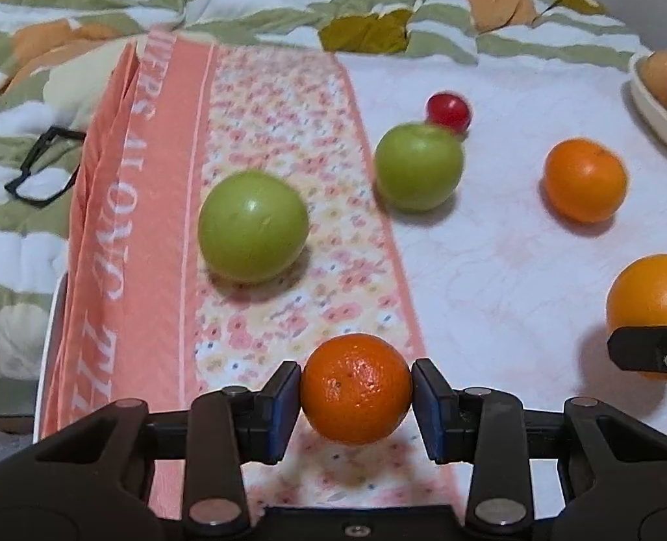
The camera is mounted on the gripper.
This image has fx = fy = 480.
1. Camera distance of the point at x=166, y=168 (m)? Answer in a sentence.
The z-distance from the camera to the point at x=166, y=168 is 0.293 m.
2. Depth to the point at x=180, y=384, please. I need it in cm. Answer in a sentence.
The depth of the point at x=180, y=384 is 21.3 cm.
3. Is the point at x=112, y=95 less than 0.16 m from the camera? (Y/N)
N
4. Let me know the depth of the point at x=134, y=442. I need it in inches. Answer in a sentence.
The z-distance from the camera to the point at x=134, y=442 is 3.3 in.
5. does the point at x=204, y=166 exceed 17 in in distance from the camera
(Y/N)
N
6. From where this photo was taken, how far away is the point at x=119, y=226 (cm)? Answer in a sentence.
From the lens, the point at x=119, y=226 is about 26.0 cm away.
